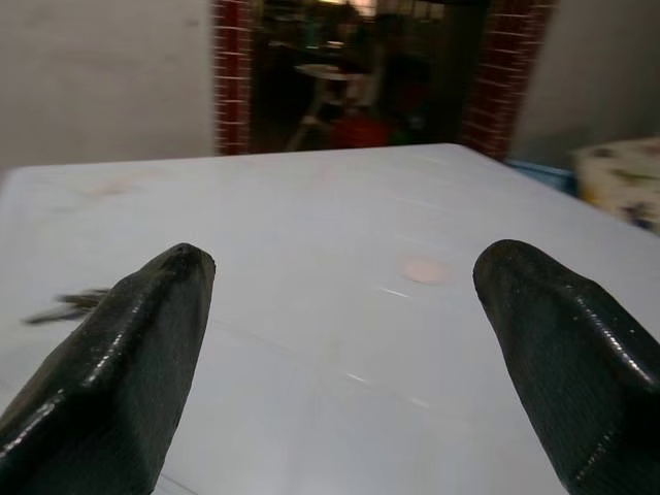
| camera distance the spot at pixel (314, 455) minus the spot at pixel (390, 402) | -1.5 in |
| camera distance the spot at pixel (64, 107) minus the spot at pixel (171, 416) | 32.2 in |
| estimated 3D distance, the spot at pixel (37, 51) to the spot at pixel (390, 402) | 39.0 in |
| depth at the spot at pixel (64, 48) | 33.9 in |
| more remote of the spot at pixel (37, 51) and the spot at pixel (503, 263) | the spot at pixel (37, 51) |
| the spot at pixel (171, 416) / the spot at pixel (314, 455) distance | 7.0 in |
